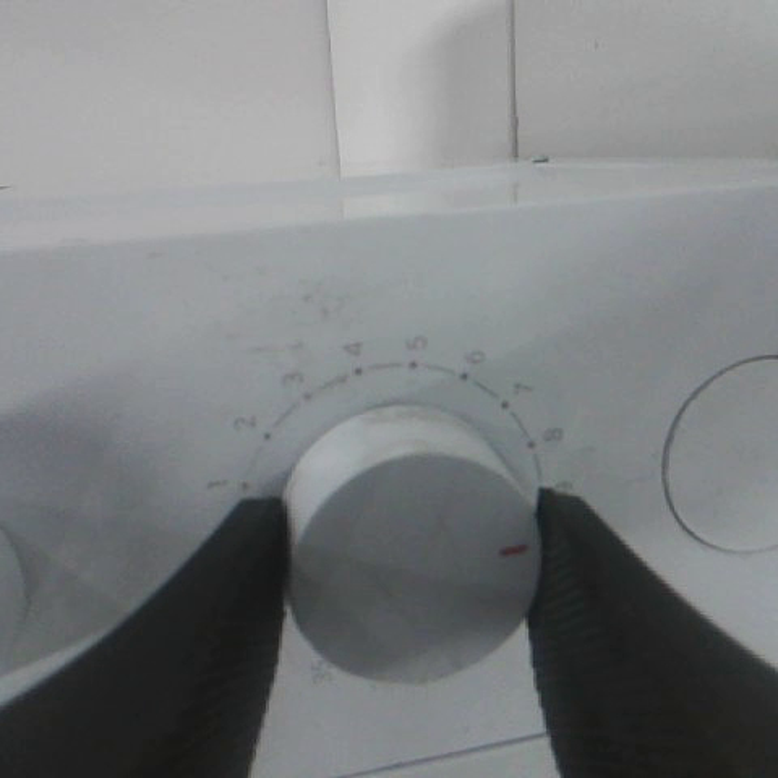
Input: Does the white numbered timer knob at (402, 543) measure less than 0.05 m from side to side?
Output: Yep.
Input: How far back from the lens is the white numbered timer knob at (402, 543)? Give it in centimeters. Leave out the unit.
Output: 10.9
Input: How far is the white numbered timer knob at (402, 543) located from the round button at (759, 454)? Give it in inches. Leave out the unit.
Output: 2.6
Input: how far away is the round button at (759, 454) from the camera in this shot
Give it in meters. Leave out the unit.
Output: 0.136
